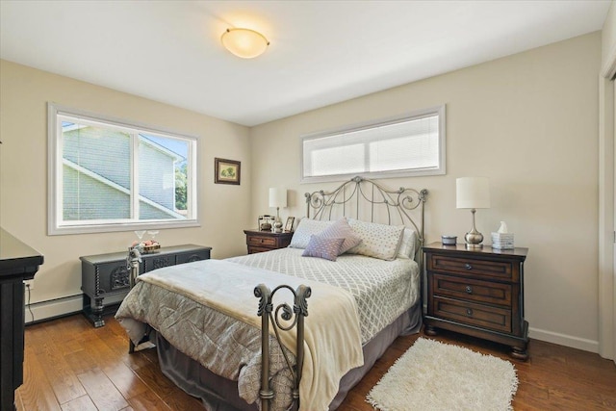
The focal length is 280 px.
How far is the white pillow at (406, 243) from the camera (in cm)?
303.1
